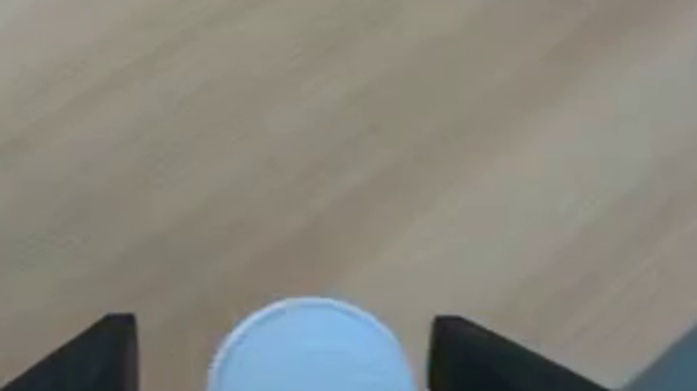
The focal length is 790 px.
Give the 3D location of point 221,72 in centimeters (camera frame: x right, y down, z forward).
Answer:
(-2.6, -2.5, 16.2)

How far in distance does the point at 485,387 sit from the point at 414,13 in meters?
0.101

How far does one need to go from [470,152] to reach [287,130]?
38 mm

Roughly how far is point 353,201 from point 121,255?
0.048 metres

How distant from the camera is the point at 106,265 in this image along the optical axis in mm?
150

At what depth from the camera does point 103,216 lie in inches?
5.95

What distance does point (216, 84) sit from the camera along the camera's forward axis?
16.1 centimetres

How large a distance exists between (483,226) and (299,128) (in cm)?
4.2

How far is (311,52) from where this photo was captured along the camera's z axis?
16.7 cm

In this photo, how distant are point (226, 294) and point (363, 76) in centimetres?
5.3

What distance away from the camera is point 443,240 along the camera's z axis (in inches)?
6.51

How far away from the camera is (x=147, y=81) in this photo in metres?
0.158

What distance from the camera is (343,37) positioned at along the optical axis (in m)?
0.169

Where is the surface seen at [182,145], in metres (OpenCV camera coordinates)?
(-0.034, -0.010, 0.157)

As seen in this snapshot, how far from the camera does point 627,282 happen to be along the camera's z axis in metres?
0.172

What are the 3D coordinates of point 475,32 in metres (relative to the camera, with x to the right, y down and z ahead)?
(0.026, -0.034, 0.175)

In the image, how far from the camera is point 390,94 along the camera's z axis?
6.64 inches
